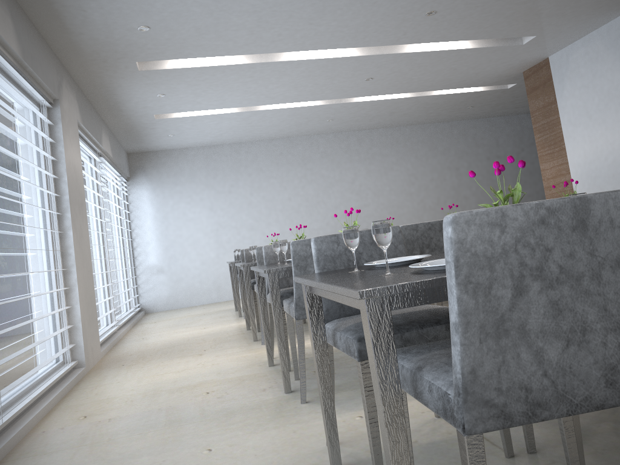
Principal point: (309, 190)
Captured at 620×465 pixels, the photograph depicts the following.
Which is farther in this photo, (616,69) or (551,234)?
(616,69)

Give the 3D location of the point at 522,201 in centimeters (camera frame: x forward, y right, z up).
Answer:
(967, 384, -20)

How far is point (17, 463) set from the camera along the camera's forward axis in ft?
7.35

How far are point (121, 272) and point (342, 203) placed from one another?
366 centimetres

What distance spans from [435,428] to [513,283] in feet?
4.17

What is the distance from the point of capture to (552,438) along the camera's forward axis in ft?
5.73

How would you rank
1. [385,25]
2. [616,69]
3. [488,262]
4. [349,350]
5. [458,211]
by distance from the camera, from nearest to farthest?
[488,262] < [349,350] < [385,25] < [616,69] < [458,211]

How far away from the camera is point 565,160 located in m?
6.27

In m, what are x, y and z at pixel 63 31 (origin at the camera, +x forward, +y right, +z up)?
(3.90, -1.79, 1.16)

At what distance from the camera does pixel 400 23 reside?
465cm

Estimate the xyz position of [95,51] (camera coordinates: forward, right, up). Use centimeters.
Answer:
(433, -174, 112)

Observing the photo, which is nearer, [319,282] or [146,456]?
[319,282]

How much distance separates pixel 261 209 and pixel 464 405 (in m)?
7.87

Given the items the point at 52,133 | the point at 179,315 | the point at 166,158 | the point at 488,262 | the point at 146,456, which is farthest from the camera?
the point at 166,158

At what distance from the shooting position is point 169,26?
4070mm

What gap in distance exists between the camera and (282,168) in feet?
29.1

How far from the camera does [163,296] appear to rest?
8259 millimetres

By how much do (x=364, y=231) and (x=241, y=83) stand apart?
3.96m

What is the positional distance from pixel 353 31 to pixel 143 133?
147 inches

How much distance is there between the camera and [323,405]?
1742 millimetres

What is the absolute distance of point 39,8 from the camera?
3508 mm

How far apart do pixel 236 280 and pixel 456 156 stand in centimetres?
510
